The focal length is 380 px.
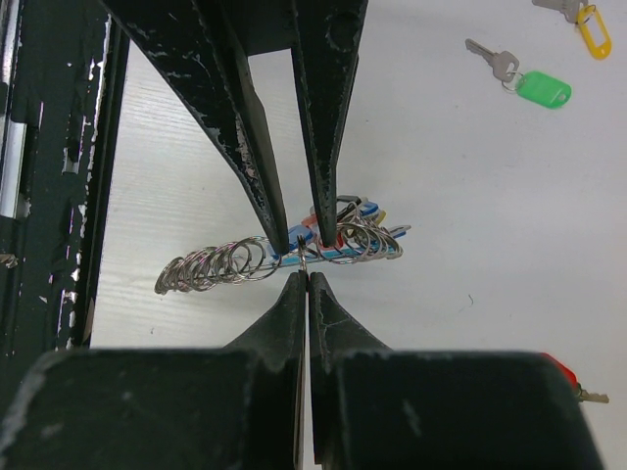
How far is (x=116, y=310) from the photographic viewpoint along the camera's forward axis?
29.0cm

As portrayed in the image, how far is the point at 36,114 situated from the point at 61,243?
9.6cm

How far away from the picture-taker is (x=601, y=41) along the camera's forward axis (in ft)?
1.115

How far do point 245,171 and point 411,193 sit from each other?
0.751 ft

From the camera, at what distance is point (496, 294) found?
335 mm

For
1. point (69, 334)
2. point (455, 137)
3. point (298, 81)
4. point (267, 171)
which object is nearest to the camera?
point (298, 81)

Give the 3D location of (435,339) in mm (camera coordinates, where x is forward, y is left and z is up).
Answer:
(328, -105, -89)

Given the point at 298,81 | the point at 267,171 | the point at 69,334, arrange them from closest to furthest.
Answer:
the point at 298,81 → the point at 267,171 → the point at 69,334

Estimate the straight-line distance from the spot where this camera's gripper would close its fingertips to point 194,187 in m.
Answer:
0.180

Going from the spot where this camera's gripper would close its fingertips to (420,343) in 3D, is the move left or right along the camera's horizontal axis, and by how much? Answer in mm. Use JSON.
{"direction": "right", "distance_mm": 94}

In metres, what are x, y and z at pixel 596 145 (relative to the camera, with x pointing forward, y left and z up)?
(0.344, -0.257, 0.083)

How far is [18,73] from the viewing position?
273mm

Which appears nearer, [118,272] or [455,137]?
[118,272]

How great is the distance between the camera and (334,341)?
0.082 meters

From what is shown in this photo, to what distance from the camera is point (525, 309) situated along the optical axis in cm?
33.9

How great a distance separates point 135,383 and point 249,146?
8.8cm

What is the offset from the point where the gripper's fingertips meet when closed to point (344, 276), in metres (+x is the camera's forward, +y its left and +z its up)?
(0.165, -0.027, -0.016)

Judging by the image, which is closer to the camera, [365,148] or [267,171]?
[267,171]

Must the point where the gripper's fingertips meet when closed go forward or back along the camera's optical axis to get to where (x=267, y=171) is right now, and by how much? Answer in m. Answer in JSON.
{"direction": "back", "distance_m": 0.029}

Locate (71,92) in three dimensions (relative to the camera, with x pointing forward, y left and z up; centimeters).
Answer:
(27.9, 17.9, 10.6)

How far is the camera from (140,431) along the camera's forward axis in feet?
0.097

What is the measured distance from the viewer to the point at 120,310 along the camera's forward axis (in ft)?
0.954

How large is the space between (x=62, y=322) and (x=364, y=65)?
12.17 inches

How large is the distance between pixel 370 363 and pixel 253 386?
1.1cm

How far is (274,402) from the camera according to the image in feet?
0.155

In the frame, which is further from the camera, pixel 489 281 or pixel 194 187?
pixel 489 281

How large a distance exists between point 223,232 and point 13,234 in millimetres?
151
